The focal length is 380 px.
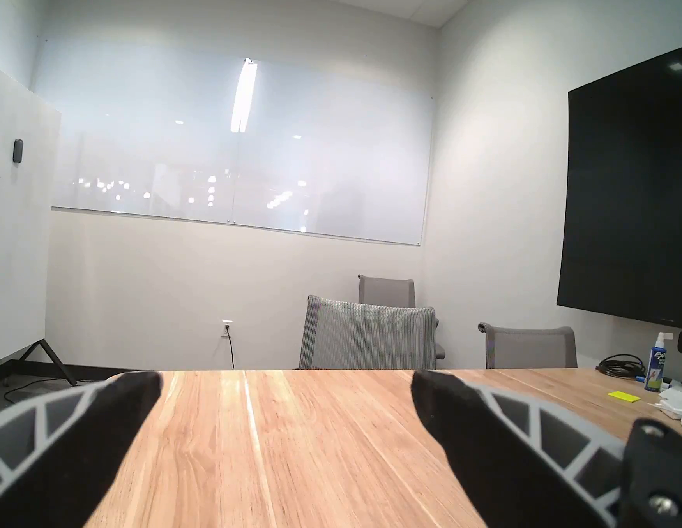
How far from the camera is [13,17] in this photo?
1.789 metres

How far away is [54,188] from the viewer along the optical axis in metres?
2.304

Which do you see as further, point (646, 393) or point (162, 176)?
point (162, 176)

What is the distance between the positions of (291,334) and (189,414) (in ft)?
7.192

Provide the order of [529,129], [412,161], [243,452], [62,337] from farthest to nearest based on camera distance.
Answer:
[412,161]
[62,337]
[529,129]
[243,452]

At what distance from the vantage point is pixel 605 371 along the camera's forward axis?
4.375 ft

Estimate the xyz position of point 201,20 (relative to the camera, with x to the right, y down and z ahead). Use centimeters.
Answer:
(-98.5, -179.6, 255.1)

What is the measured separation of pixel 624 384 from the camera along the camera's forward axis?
116.2 cm

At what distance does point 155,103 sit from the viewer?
2.486m

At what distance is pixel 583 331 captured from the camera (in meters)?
1.701

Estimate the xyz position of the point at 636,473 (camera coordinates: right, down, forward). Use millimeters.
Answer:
(49, 33, 55)

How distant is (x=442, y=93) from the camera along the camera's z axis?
300.1cm

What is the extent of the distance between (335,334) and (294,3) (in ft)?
8.795

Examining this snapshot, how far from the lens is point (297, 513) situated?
16.53 inches

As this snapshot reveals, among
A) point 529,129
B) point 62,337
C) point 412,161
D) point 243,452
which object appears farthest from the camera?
point 412,161

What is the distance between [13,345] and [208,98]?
2.061m

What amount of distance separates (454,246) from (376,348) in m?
1.596

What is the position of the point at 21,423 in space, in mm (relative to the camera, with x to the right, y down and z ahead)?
(-61, 31, 59)

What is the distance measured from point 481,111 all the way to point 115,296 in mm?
2801

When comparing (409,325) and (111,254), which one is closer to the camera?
(409,325)

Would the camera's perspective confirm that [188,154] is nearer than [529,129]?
No

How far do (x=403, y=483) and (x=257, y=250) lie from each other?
7.706 ft

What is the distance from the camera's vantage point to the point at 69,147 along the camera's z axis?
7.629 feet
